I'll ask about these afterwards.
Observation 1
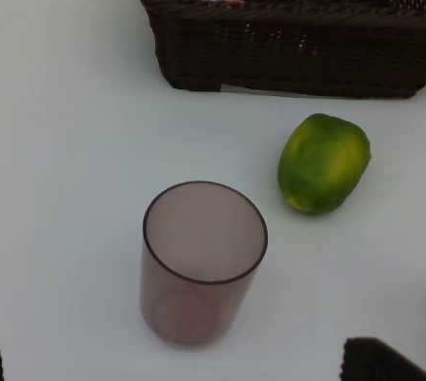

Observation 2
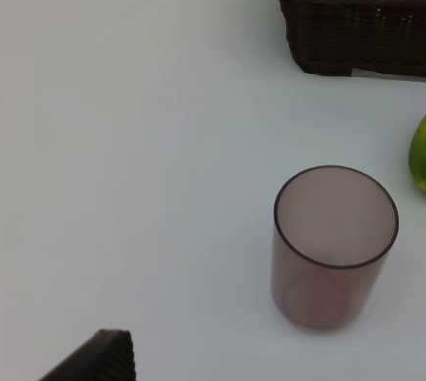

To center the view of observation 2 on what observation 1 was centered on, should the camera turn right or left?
right
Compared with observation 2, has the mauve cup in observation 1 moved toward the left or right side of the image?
left
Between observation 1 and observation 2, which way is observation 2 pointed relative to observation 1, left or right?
left
